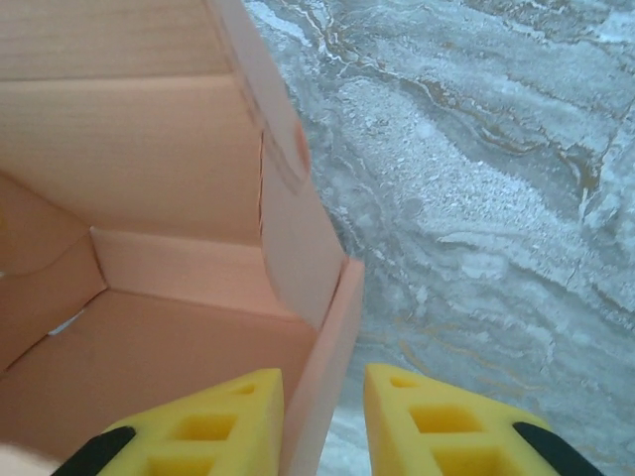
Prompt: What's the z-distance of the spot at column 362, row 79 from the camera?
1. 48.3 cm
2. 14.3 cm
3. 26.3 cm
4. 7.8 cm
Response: 3.

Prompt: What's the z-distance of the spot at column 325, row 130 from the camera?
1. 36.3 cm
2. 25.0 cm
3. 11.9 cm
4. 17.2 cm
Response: 2.

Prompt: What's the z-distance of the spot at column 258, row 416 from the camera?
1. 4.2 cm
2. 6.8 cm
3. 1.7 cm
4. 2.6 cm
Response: 2.

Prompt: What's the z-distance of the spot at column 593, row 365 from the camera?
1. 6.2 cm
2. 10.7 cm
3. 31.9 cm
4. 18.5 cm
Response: 4.

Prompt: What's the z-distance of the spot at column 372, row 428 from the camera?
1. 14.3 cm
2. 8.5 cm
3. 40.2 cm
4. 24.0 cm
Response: 2.

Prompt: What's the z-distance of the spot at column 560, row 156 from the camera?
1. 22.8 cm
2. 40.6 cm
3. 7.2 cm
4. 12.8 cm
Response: 1.

